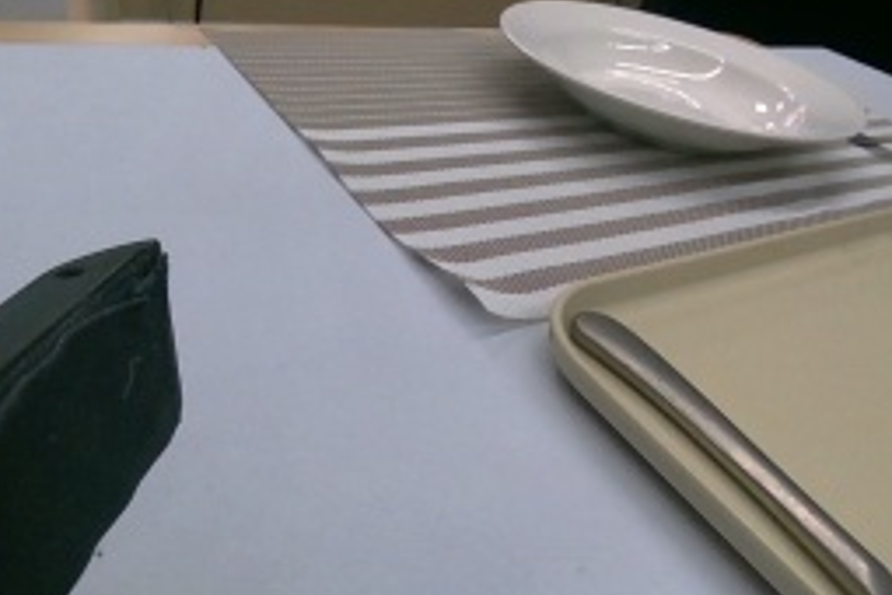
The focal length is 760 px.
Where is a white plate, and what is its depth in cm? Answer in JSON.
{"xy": [687, 85], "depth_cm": 49.5}
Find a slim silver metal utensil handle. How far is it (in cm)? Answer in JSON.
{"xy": [599, 334], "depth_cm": 23.7}
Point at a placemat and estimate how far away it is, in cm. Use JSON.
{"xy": [508, 187], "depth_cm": 33.4}
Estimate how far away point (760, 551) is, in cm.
17.1
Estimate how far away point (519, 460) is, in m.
0.20
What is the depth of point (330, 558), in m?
0.16
